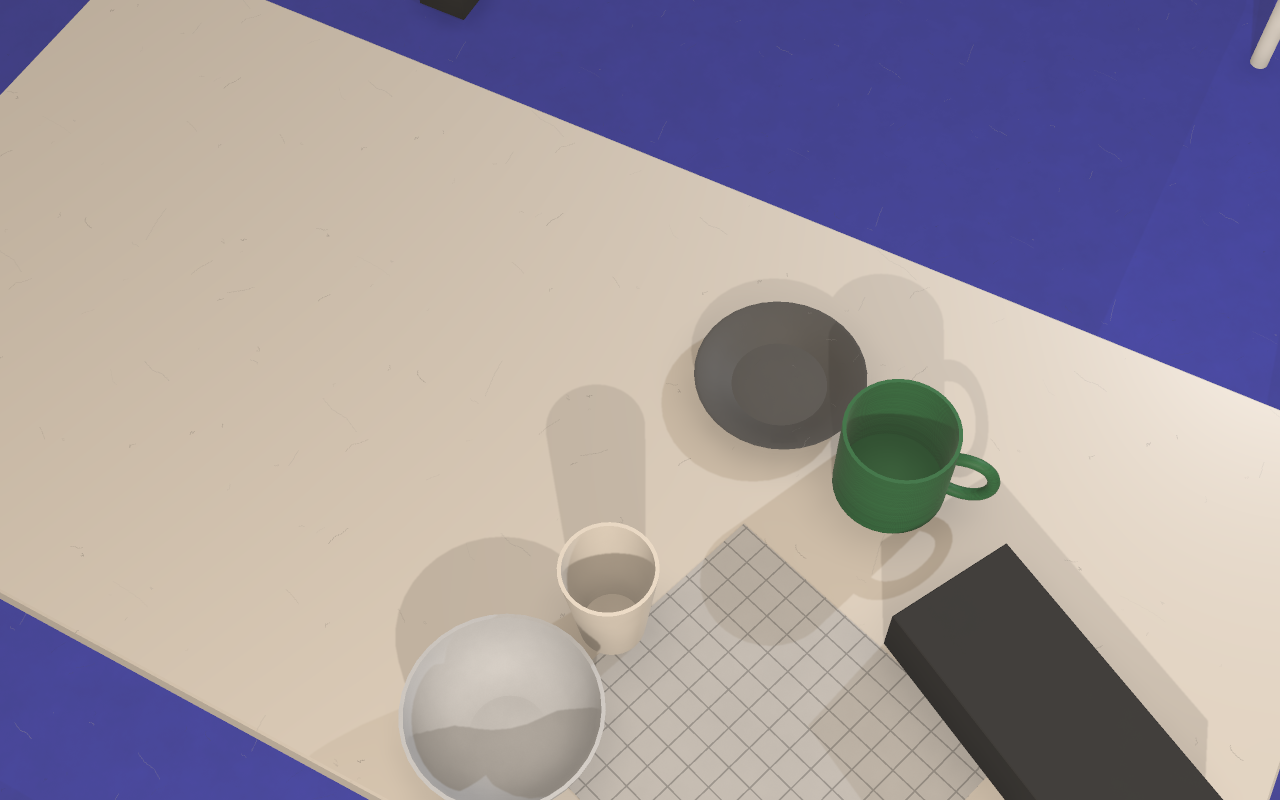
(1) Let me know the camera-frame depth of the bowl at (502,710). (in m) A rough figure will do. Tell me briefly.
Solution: Close to 1.2 m.
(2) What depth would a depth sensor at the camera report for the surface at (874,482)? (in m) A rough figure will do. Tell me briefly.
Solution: 1.2 m or so.
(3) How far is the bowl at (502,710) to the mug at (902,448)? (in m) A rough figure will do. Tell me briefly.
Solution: Close to 0.4 m.
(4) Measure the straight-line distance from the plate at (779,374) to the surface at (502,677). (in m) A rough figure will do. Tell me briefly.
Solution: About 0.3 m.
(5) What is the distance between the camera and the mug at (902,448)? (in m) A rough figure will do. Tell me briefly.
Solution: The camera is 1.3 m from the mug at (902,448).
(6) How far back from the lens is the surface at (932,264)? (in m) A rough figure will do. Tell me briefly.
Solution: The depth is 2.4 m.
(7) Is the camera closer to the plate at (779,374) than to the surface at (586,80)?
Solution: yep
